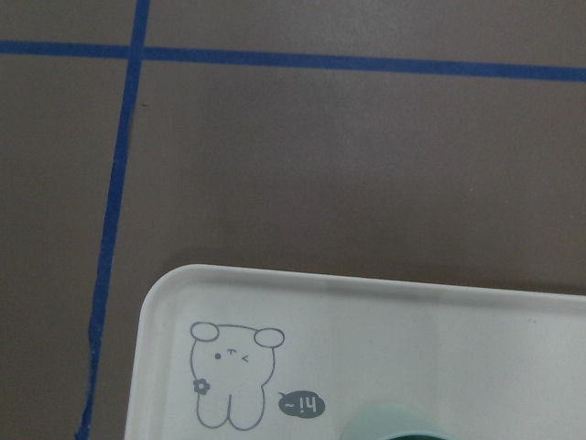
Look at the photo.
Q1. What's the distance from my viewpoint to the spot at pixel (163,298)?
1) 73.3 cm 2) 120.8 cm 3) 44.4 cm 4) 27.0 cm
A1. 4)

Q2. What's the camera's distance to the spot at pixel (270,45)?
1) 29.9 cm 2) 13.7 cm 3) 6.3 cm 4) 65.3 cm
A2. 1)

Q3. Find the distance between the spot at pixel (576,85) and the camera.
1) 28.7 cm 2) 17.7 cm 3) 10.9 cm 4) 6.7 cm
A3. 1)

